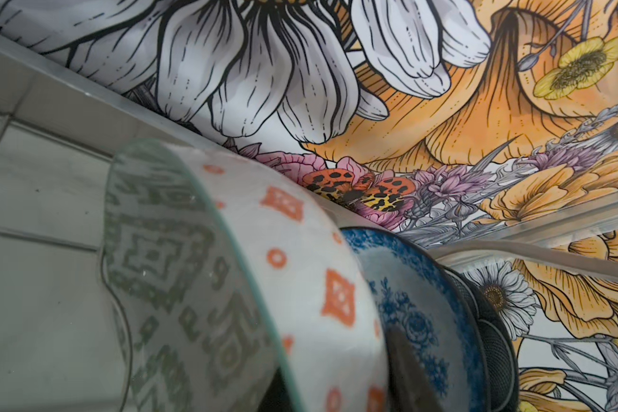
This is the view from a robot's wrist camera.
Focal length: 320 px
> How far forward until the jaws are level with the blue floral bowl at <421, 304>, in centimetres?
That'd be 5.5 cm.
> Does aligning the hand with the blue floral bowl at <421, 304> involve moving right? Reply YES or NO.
YES
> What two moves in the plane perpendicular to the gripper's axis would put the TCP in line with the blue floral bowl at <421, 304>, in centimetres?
The gripper should go 4.0 cm to the right and 4.9 cm down.
